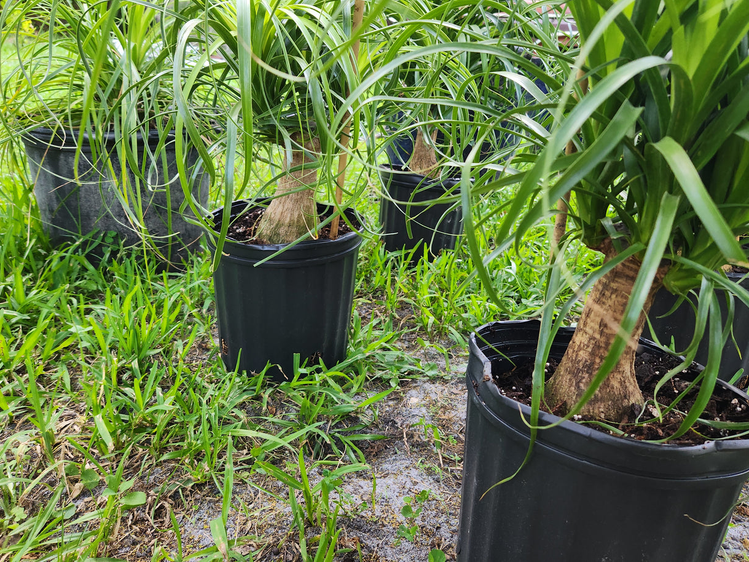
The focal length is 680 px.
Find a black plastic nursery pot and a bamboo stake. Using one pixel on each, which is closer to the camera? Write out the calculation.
Black plastic nursery pot: pixel (284, 300), depth ≈ 113.3 cm
Bamboo stake: pixel (582, 82), depth ≈ 72.0 cm
Comparison: 72.0 < 113.3
Closer: bamboo stake
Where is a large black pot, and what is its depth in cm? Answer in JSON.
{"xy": [107, 194], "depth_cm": 148.0}
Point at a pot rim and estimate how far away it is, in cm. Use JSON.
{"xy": [600, 434], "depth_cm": 63.3}
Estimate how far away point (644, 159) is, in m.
0.619
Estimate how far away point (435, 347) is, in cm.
135.7
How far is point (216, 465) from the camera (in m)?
0.988
